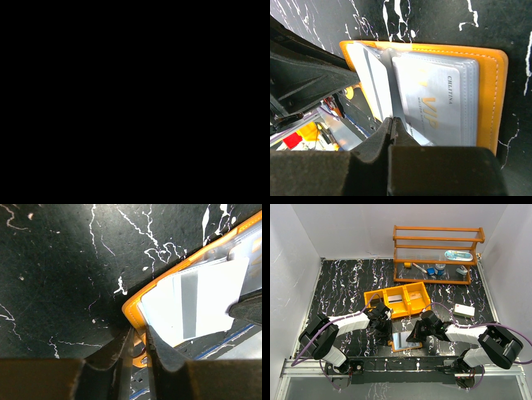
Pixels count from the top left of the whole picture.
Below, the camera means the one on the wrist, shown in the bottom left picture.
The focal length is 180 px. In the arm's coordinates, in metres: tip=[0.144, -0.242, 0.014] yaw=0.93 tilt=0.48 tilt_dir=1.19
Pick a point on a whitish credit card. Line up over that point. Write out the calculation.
Whitish credit card: at (211, 297)
Going straight down, the gripper lands at: (138, 326)
Error right in the image ≈ 0.059 m
Error up in the image ≈ 0.021 m
Image right, in the arm's axes = (cos(yaw), sin(yaw)) = (cos(0.93), sin(0.93)) = (0.598, 0.802)
Image up, in the arm's axes = (-sin(yaw), cos(yaw)) = (-0.802, 0.598)
Move = error right · image right + error up · image up = 0.059 · (0.598, 0.802) + 0.021 · (-0.802, 0.598) = (0.018, 0.060) m
New position = tip + move = (0.144, -0.242) + (0.018, 0.060) = (0.162, -0.182) m
Distance to move = √(0.018² + 0.060²) = 0.063 m
Lined up before the move (within 0.02 m)? 0.063 ≥ 0.02, so no
